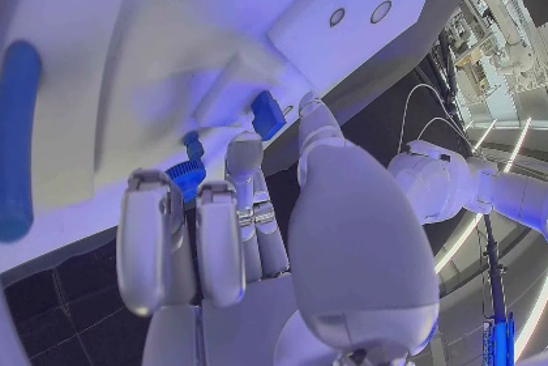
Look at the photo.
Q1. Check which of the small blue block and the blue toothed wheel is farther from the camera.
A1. blue toothed wheel

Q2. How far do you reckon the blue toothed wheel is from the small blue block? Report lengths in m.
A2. 0.10

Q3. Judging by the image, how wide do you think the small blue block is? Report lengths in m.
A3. 0.02

